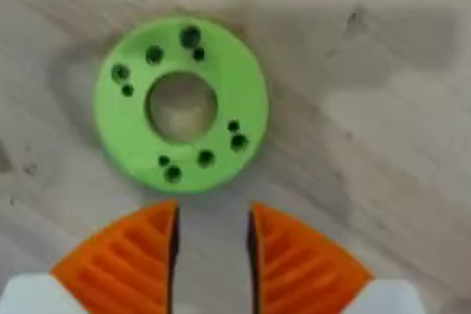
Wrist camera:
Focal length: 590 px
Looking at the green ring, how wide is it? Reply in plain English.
A grasp on the green ring requires a jaw opening of about 8.8 centimetres.

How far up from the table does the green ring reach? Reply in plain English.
As it sits, the green ring is 2.3 centimetres tall.

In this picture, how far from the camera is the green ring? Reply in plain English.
The depth at the green ring is 29.9 centimetres.

